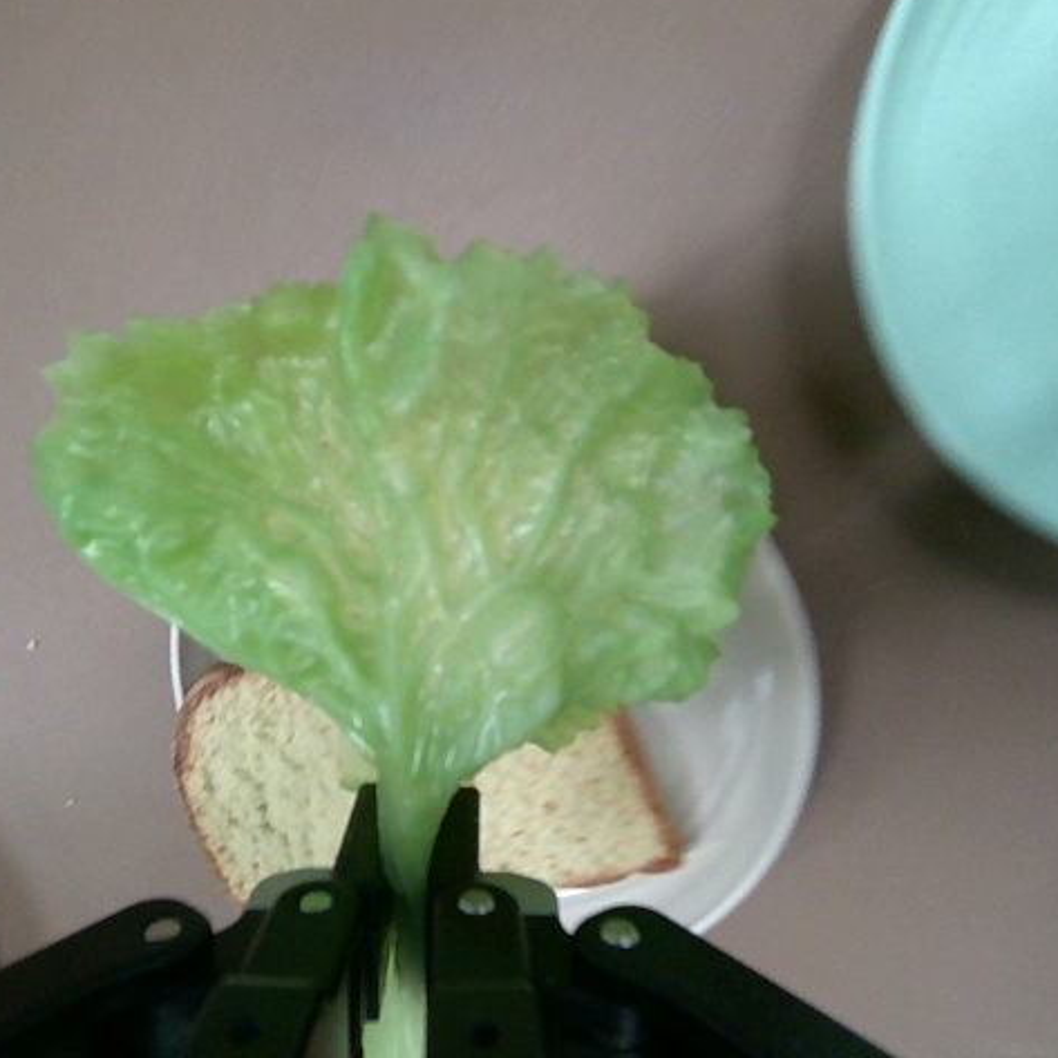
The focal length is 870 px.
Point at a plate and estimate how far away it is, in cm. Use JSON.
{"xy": [730, 750], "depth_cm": 26.0}
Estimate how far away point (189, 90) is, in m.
0.262
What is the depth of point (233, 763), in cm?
26.1
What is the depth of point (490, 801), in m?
0.262
